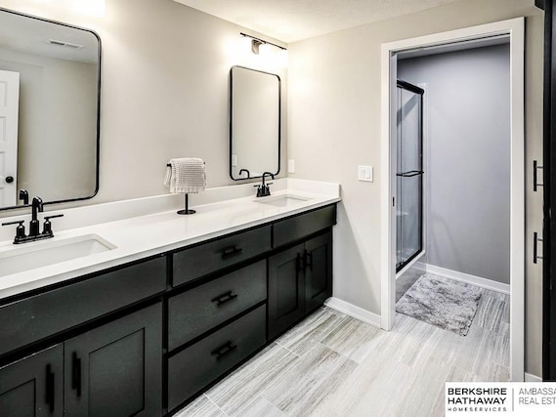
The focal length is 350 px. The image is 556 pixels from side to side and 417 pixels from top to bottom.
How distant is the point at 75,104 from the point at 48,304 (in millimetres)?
1064

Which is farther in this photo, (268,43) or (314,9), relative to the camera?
(268,43)

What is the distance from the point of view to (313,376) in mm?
2057

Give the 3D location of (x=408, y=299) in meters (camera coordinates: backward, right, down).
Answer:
(-3.17, 1.16, 0.80)

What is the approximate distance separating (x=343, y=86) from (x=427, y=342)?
1928mm

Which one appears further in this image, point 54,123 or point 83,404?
point 54,123

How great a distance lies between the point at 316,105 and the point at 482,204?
189 centimetres

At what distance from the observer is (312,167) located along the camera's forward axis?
116 inches

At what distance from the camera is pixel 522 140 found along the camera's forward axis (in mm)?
1973

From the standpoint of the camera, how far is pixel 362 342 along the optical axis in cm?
244

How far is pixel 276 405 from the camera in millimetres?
1815

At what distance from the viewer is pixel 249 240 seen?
2.00 meters

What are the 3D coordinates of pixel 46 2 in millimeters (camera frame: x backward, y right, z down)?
(-1645, -1104, -983)

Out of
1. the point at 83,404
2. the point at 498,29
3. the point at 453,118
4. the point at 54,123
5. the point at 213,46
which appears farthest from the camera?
the point at 453,118

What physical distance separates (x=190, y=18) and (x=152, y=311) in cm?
182

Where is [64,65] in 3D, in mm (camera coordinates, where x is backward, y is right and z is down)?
(-1725, -1063, -712)

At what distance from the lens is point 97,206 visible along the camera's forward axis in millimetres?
1867

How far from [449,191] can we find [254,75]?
2266mm

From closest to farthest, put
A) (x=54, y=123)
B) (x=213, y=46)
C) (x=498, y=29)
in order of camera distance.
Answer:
1. (x=54, y=123)
2. (x=498, y=29)
3. (x=213, y=46)

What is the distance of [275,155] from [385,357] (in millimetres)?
1726

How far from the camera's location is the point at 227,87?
8.36 ft

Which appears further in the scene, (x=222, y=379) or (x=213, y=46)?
(x=213, y=46)

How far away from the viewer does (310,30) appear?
8.77 feet
